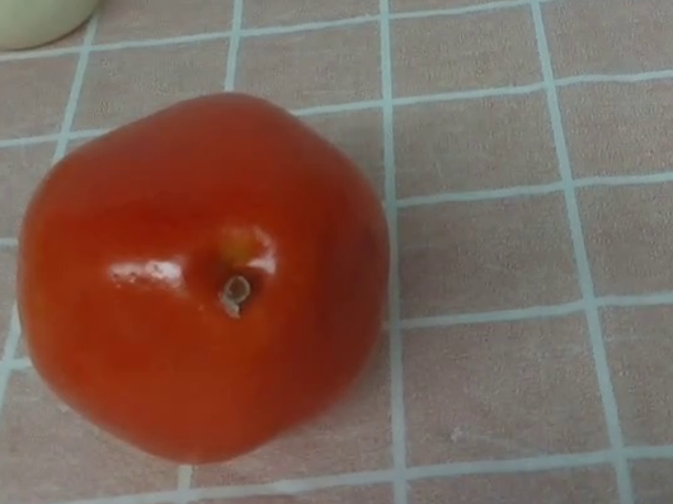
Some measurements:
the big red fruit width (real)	3.1 in
